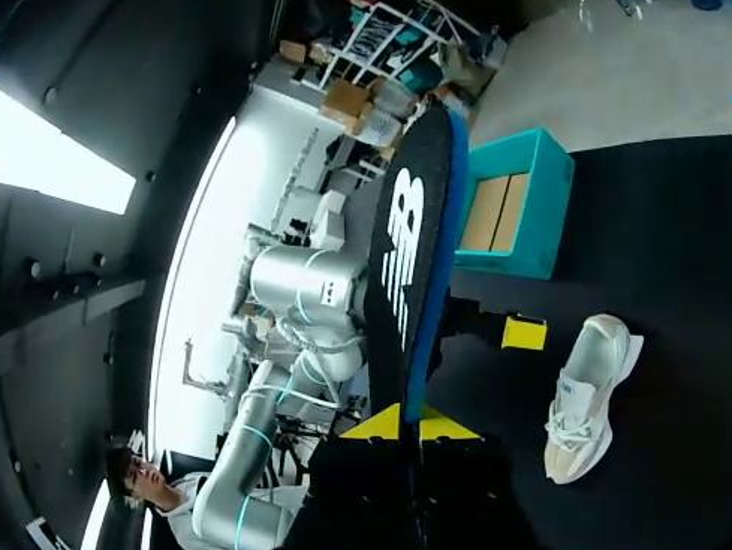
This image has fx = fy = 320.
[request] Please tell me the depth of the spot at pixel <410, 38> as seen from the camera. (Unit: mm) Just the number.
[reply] 2718
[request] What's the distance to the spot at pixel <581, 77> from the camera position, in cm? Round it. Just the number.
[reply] 148
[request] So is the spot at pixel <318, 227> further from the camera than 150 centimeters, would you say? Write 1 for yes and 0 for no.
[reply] 1
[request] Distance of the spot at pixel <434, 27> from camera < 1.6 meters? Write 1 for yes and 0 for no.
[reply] 0
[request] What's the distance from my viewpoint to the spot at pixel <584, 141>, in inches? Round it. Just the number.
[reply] 55
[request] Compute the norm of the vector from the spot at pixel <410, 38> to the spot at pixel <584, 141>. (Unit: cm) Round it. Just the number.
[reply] 239
